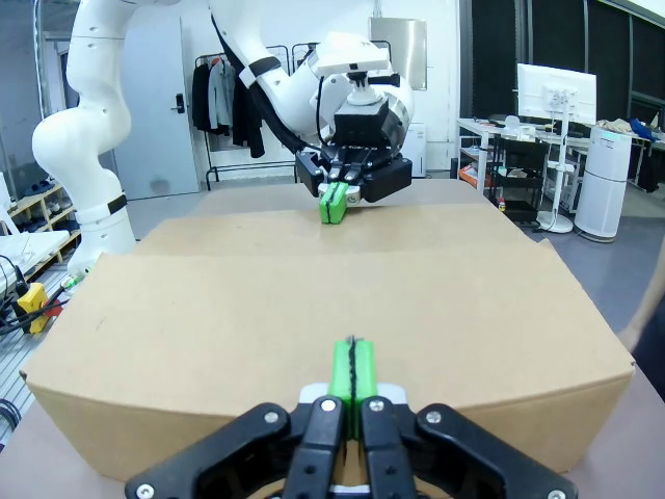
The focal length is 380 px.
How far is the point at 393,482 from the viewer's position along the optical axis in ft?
0.257

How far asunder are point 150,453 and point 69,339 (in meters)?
0.083

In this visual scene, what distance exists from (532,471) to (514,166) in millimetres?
2790

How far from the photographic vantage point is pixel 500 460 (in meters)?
0.082

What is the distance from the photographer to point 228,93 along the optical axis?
330.0 centimetres

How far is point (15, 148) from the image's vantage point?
94.01 inches

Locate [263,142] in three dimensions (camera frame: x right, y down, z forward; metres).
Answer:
(-0.610, -1.210, 3.774)

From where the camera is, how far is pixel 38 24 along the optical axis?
2.317m

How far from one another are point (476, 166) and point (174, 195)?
290.8cm

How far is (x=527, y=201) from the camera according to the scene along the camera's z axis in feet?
8.647

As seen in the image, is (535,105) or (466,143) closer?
(535,105)

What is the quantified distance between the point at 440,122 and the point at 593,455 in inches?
158.51

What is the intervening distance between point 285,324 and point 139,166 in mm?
3950

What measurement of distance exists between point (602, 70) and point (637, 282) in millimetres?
3252

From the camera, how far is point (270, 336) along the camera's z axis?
0.609ft

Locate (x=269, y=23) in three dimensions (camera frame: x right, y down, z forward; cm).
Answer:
(-52.7, -237.2, 326.4)

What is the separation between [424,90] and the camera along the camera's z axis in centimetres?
357.3

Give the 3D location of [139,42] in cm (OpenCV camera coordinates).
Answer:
(-178.2, -212.4, 295.7)

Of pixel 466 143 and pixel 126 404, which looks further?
pixel 466 143

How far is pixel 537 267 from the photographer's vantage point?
225 millimetres

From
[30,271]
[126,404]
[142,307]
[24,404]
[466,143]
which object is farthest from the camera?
[466,143]

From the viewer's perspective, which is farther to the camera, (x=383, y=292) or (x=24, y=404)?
(x=24, y=404)

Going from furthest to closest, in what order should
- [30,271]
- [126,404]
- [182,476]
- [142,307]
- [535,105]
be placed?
1. [535,105]
2. [30,271]
3. [142,307]
4. [126,404]
5. [182,476]
